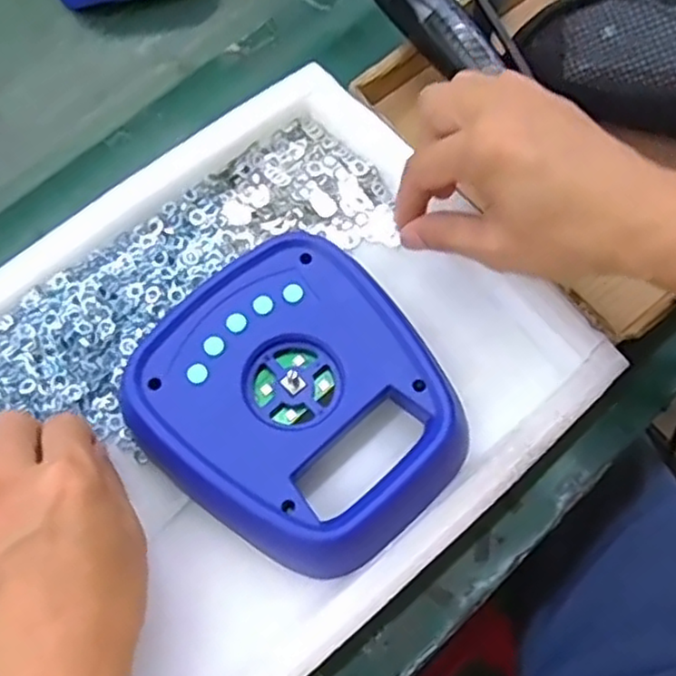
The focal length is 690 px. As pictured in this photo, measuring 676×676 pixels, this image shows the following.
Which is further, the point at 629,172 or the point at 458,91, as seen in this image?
the point at 458,91

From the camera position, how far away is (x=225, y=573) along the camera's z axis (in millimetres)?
376

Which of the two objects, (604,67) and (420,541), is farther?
(604,67)

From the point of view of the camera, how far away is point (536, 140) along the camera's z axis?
341mm

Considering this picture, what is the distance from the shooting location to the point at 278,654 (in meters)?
0.349

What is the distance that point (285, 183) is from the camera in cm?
46.4

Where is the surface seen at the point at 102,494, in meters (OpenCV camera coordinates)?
(-0.112, 0.075, 0.321)

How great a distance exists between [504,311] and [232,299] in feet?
0.559

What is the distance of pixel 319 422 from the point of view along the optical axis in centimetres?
37.3

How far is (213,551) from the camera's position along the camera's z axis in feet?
1.254

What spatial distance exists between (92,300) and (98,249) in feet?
0.124

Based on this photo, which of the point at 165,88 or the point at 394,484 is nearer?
the point at 394,484

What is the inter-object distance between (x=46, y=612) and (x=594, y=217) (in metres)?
0.306

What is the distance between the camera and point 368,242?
45.5 centimetres

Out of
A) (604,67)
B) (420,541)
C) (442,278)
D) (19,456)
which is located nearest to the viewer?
(19,456)

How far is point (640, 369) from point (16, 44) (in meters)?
0.522

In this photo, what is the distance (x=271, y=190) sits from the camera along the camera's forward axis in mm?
461

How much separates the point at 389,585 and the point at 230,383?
0.138 metres

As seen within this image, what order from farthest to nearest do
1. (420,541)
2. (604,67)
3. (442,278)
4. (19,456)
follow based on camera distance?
(604,67) → (442,278) → (420,541) → (19,456)

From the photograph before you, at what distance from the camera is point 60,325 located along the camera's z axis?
41.2 cm

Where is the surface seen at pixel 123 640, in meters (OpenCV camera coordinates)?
(-0.098, 0.139, 0.304)

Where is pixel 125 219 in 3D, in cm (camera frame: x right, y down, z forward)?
(-13.7, -7.4, 45.0)

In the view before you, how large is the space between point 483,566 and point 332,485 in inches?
3.99
